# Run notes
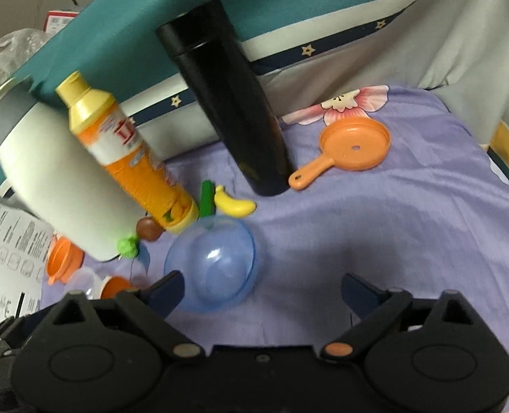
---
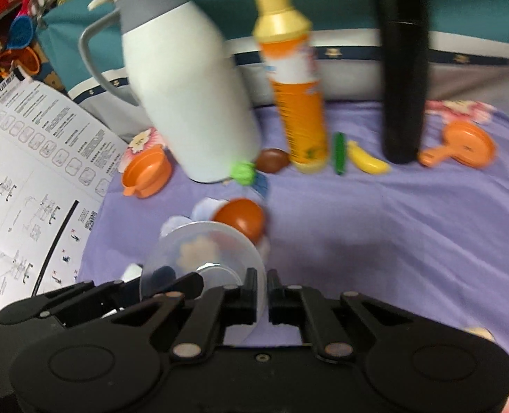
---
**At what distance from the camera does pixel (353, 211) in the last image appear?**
Roughly 29.2 cm.

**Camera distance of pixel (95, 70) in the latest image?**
The camera is 22.6 cm from pixel (95, 70) in the latest image.

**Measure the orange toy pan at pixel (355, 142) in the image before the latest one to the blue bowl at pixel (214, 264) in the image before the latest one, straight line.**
It comes to 23.0 cm.

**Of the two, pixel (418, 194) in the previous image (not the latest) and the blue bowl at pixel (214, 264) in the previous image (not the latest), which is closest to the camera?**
Looks like pixel (418, 194) in the previous image (not the latest).

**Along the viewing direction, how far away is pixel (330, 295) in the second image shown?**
Depth: 24.5 cm.

